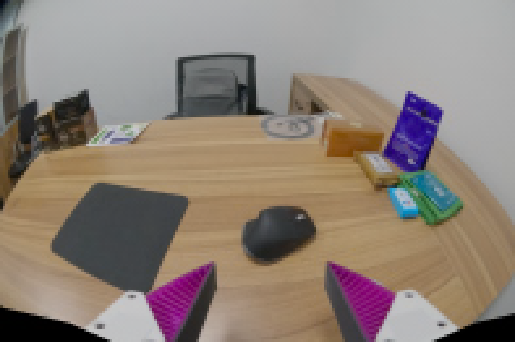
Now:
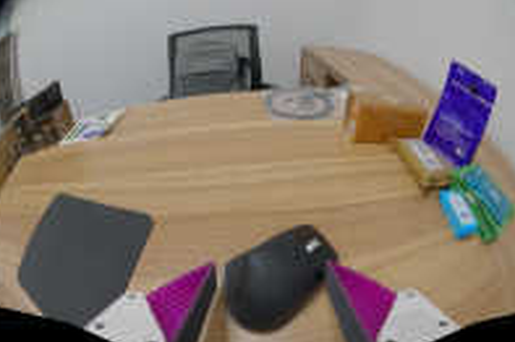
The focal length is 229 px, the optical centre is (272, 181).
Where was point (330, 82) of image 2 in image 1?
[314, 108]
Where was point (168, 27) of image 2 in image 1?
[174, 49]
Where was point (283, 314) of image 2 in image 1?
[279, 245]
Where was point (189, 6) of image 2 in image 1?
[193, 30]
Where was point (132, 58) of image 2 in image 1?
[137, 75]
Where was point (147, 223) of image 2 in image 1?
[184, 202]
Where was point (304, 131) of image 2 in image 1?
[291, 147]
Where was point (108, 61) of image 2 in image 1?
[114, 75]
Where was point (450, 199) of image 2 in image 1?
[396, 192]
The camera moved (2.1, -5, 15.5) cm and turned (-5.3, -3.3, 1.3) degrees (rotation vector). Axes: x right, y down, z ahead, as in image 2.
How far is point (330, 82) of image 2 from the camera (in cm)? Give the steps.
Same point in image 1: (314, 108)
Lens distortion: too large to triangulate
Estimated depth ≈ 88.6 cm
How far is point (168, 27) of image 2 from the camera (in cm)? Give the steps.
Same point in image 1: (174, 49)
Lens distortion: too large to triangulate
Estimated depth ≈ 118.3 cm
